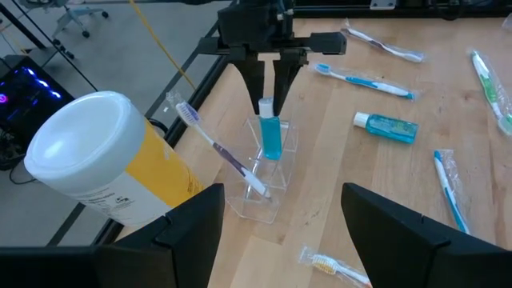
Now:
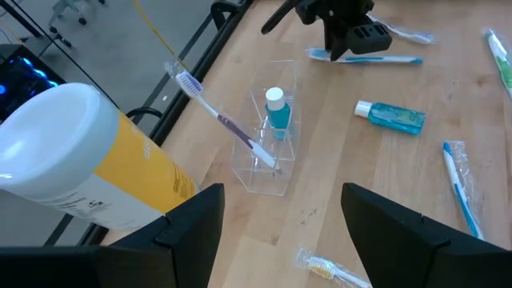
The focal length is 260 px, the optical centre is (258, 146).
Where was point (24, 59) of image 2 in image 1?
[28, 69]
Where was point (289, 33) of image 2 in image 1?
hidden
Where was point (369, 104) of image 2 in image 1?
[366, 115]
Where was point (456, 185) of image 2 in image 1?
[446, 188]
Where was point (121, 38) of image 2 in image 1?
[123, 51]
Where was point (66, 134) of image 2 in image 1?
[103, 135]
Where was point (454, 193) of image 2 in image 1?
[444, 196]
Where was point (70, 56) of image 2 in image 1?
[75, 67]
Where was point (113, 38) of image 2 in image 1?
[115, 50]
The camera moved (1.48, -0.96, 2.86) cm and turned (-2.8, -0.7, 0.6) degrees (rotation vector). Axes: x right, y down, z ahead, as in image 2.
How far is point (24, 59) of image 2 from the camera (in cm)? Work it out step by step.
In image 1: (28, 69)
Lens distortion: small
With the camera's turn undone = (28, 69) rotated by (2.8, 0.7, -0.6) degrees = (29, 58)
Parallax in x = 29 - 24 = 5 px, too small to triangulate
Estimated depth ~ 185.8 cm
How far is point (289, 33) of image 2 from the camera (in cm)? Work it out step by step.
In image 1: hidden, so can't triangulate
Estimated depth ~ 53.5 cm
